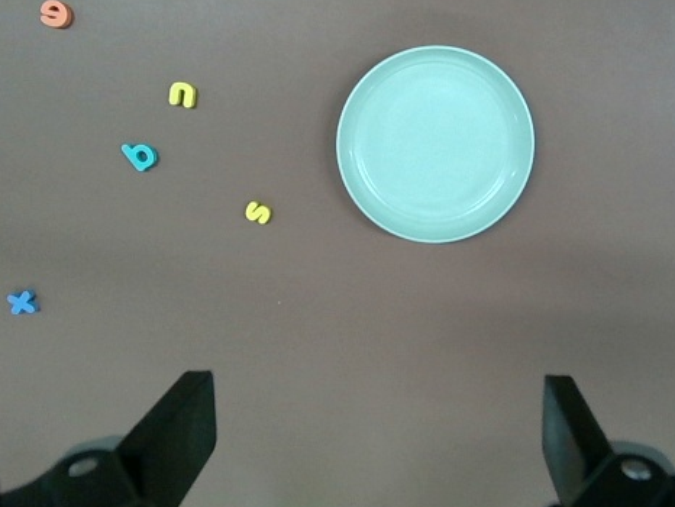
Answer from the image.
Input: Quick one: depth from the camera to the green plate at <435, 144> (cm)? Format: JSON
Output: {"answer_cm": 58.1}
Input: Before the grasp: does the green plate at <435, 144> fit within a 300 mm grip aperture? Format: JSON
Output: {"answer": true}
